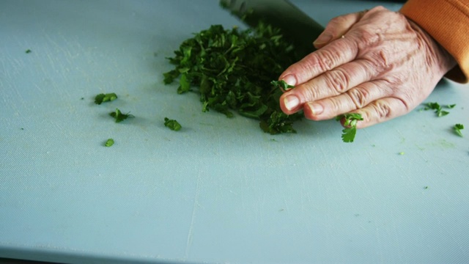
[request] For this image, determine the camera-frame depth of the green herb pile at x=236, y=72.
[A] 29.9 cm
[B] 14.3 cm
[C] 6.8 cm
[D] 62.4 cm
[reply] [D] 62.4 cm
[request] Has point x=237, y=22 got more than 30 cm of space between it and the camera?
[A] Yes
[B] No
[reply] [A] Yes
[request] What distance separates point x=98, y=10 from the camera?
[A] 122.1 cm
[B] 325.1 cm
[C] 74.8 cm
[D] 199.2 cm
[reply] [C] 74.8 cm
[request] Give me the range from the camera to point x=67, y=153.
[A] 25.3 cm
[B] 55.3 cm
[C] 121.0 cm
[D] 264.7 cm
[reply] [B] 55.3 cm
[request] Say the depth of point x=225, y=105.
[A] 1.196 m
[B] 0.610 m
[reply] [B] 0.610 m
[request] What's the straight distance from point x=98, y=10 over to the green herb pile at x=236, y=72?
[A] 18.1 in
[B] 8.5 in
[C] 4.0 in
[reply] [B] 8.5 in
